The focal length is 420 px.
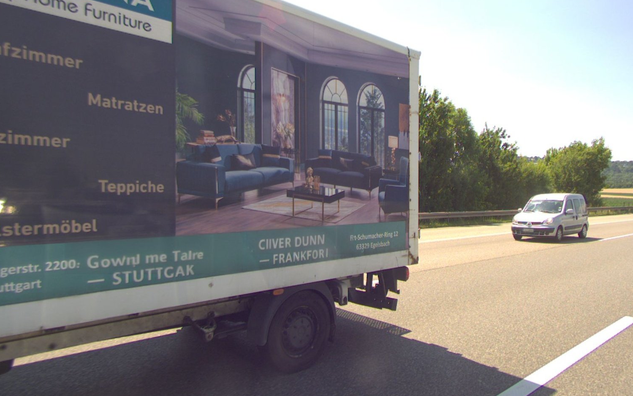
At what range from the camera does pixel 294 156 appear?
3.42m

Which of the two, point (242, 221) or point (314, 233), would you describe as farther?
point (314, 233)

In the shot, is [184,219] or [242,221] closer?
[184,219]

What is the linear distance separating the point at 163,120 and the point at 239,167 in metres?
0.63

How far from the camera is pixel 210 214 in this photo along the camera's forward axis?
294 centimetres

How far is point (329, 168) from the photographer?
3668 millimetres

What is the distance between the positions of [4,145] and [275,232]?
70.6 inches

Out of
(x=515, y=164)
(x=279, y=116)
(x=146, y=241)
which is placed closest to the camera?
(x=146, y=241)

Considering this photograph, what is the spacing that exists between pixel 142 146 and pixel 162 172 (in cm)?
20

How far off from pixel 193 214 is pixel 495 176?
33.6 metres

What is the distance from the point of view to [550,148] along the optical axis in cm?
6201

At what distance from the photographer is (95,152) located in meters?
2.44

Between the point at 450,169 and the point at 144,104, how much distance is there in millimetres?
28613

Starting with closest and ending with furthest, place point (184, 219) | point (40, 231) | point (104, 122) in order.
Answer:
point (40, 231)
point (104, 122)
point (184, 219)

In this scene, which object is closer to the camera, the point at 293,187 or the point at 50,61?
the point at 50,61

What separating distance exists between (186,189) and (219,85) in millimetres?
751

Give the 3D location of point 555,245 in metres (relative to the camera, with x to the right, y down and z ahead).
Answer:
(7.73, 1.47, 13.57)

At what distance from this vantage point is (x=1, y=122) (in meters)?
2.35

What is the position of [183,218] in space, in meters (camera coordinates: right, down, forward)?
(-0.89, 0.13, 2.80)

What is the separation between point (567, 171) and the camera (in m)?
48.0

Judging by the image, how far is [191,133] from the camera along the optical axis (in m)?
2.85

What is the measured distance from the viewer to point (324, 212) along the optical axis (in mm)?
3657

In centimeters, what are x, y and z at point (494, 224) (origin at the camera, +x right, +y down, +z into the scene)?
(1015, 147, 2391)
